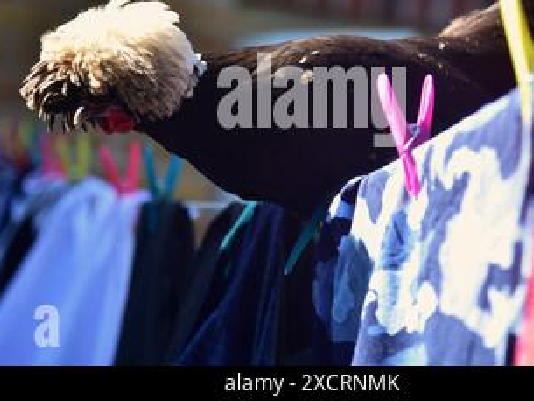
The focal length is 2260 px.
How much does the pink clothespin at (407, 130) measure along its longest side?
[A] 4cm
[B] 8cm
[B] 8cm
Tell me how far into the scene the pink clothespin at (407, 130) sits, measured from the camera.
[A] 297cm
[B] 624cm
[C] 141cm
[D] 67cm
[C] 141cm
